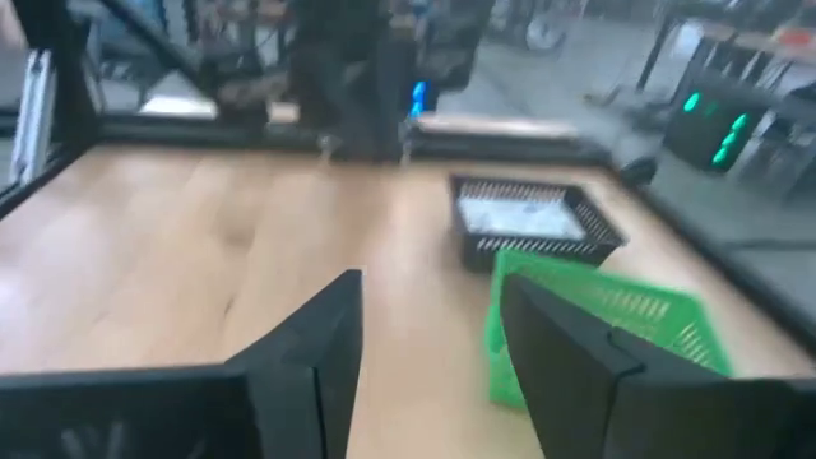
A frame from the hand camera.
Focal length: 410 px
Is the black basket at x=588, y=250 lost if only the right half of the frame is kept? no
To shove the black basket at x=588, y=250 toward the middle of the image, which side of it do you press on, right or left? right
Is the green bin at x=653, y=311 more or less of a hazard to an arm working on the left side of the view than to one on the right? less
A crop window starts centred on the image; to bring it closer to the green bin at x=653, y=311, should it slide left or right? right
